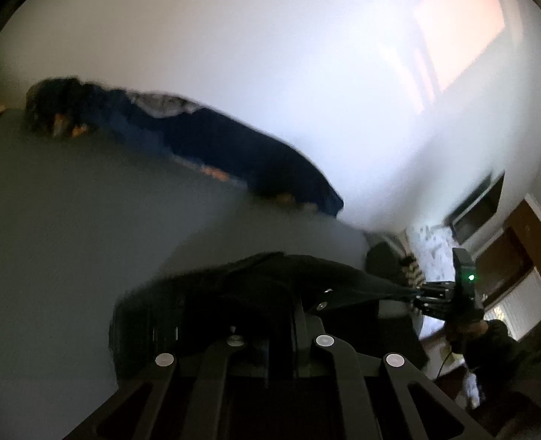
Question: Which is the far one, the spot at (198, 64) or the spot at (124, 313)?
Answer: The spot at (198, 64)

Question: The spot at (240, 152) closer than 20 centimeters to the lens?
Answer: No

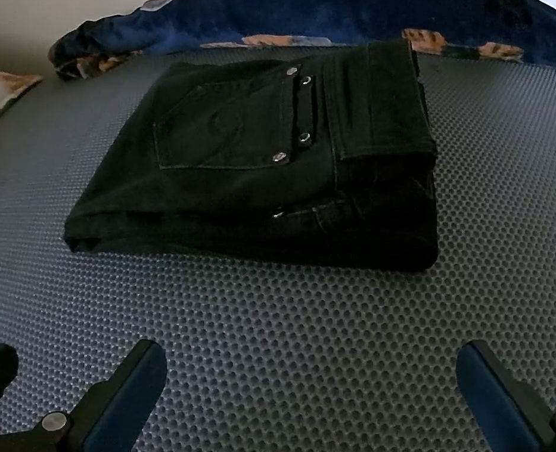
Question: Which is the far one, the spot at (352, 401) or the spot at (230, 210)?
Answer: The spot at (230, 210)

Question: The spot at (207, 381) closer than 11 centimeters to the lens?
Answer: No

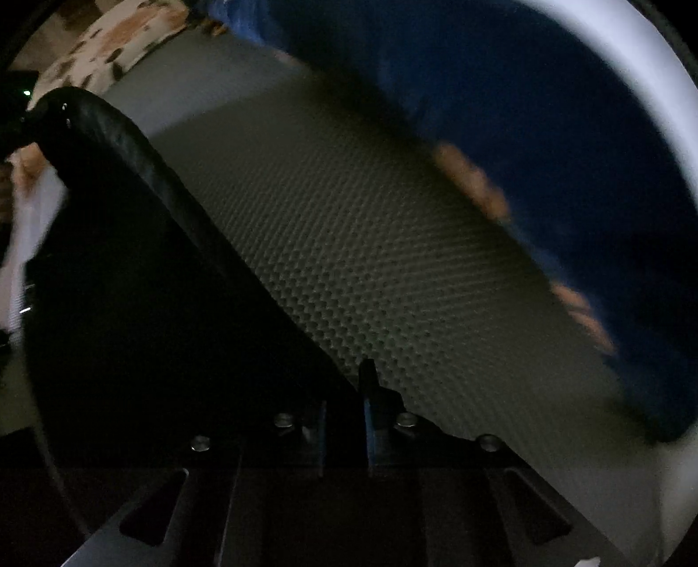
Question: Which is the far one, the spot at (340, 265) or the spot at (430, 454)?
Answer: The spot at (340, 265)

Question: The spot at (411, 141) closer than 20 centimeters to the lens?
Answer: Yes

